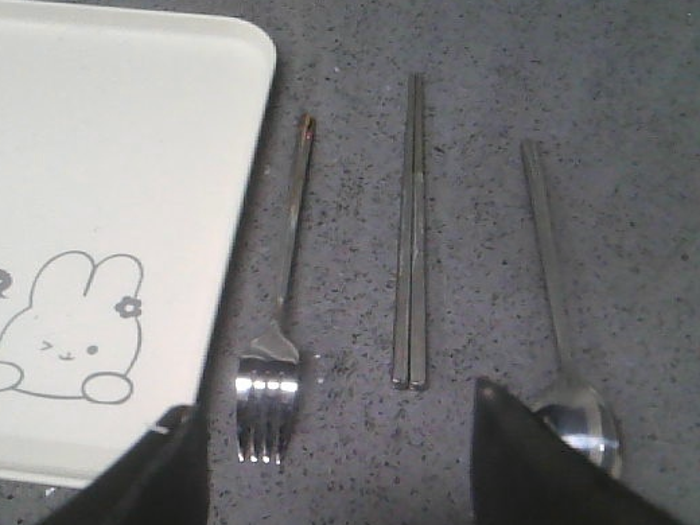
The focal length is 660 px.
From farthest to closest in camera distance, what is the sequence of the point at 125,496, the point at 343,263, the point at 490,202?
the point at 490,202 > the point at 343,263 > the point at 125,496

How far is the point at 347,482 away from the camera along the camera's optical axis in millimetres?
251

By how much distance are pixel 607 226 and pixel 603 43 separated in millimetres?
133

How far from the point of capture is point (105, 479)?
8.6cm

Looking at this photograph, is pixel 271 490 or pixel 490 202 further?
pixel 490 202

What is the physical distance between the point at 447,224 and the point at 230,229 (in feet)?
0.34

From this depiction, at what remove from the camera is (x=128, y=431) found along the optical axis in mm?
258

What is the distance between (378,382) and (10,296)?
166 mm

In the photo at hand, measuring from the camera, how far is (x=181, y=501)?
9.5 centimetres

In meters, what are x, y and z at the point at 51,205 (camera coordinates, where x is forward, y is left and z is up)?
(0.318, 0.144, 0.028)

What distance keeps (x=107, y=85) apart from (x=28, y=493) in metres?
0.22

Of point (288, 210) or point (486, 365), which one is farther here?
point (288, 210)

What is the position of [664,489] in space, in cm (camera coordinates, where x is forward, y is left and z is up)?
(25.2, -11.7, -8.5)

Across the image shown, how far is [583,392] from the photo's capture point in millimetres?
270

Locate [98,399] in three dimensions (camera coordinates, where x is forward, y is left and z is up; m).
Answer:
(0.265, 0.101, -0.055)

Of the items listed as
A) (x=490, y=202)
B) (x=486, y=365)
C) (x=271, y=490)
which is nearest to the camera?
(x=271, y=490)

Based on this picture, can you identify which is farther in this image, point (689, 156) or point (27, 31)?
point (27, 31)

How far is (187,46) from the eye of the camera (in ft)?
1.25

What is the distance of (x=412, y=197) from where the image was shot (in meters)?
0.32

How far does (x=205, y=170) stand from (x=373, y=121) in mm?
92

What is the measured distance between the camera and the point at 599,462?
25.5 centimetres

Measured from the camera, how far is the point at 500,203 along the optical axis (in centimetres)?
32.5
